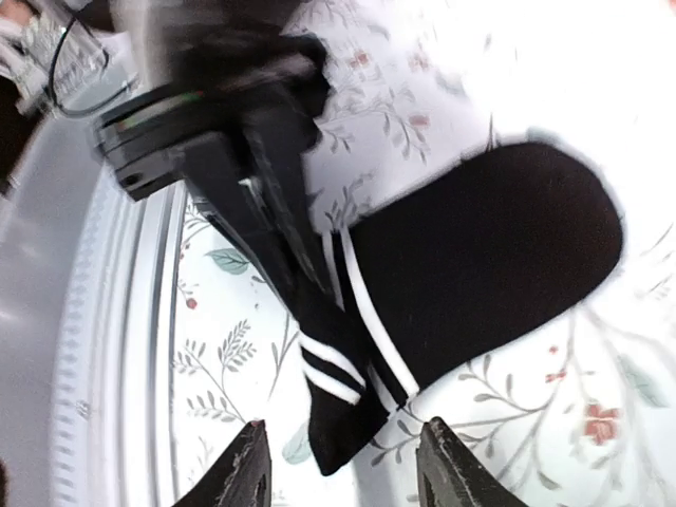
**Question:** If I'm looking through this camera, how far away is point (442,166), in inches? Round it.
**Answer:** 7 in

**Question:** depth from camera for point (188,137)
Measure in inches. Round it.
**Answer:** 4 in

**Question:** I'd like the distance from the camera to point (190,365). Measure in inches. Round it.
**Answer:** 6 in

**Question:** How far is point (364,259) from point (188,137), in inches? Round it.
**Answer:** 3 in

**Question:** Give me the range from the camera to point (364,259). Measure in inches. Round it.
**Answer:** 6 in

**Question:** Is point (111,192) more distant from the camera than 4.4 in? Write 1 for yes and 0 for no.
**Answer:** 1

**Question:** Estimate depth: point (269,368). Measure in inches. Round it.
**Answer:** 6 in

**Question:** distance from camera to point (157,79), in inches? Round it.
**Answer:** 4 in

